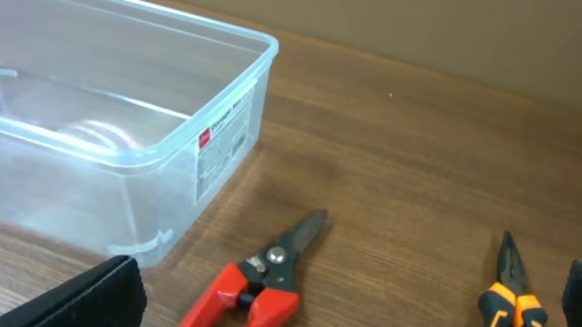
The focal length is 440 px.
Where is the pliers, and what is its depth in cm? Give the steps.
Position in the image: (253, 284)
Endpoints: (221, 272), (284, 321)
Size in pixels = √((284 − 221)² + (321 − 272)²) = 80 px
Actual size ≈ 4.8 cm
Distance from the camera = focal length × actual size / size in pixels = 440 × 4.8 / 80 = 26.4 cm
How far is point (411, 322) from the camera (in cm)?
27.0
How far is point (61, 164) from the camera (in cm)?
22.5
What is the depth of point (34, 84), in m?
0.411
